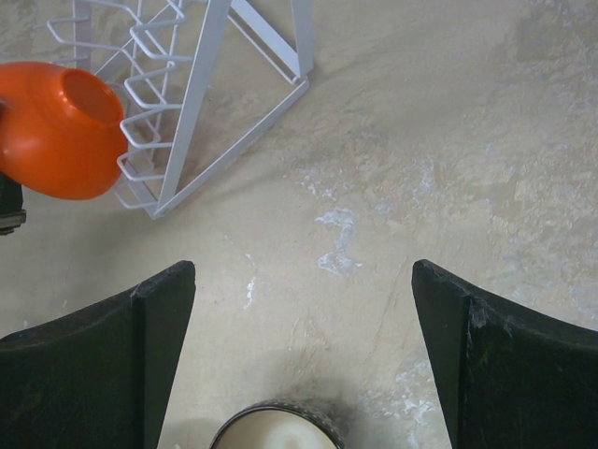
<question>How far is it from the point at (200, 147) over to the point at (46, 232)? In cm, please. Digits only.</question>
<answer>19.9</answer>
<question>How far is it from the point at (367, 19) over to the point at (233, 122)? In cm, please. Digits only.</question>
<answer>15.2</answer>
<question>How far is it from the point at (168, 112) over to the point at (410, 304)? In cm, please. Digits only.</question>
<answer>29.2</answer>
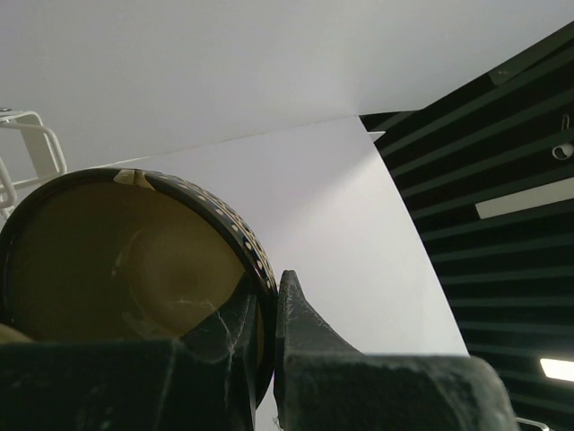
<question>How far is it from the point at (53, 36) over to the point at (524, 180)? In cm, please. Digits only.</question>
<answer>196.7</answer>
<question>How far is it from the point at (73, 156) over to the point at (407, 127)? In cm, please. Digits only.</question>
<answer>208.3</answer>
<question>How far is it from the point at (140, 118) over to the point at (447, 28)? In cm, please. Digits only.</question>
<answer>53.7</answer>
